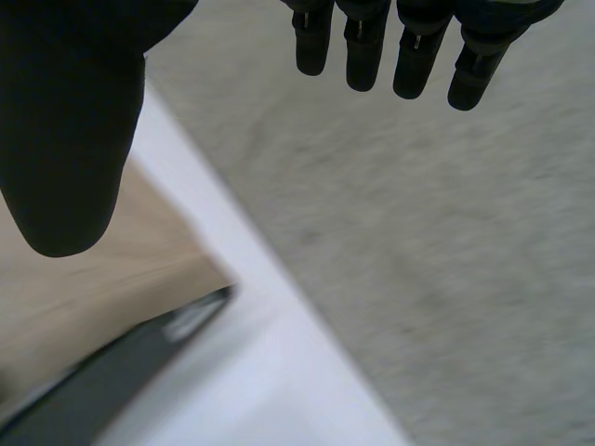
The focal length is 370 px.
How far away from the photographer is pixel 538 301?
473mm

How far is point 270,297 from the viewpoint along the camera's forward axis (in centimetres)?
51.4

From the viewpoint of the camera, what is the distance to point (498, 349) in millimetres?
495

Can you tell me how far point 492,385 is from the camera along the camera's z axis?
1.646ft

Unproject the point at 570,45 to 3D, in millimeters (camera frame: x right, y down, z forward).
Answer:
(333, -210, 438)

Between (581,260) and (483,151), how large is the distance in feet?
0.59

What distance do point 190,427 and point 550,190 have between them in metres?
0.48

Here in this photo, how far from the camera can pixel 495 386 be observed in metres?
0.50

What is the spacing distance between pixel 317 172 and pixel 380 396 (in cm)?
35.9

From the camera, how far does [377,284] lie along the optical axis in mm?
549

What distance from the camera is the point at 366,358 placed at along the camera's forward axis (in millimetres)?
565

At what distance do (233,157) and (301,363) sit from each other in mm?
347

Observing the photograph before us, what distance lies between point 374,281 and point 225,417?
302 millimetres

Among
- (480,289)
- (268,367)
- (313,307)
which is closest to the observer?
(268,367)

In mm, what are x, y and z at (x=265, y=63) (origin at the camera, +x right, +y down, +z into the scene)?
(-46, -251, 585)

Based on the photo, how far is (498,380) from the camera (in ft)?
1.64

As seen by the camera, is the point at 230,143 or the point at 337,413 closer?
the point at 337,413

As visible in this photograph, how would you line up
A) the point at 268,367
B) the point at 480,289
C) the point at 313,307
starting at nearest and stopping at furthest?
the point at 268,367, the point at 480,289, the point at 313,307

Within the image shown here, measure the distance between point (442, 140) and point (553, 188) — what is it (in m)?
0.15

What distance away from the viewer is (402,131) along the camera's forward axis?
0.52m

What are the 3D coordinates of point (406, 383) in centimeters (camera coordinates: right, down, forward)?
(16.8, 24.5, 54.5)

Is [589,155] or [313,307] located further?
[313,307]

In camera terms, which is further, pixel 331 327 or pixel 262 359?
pixel 331 327
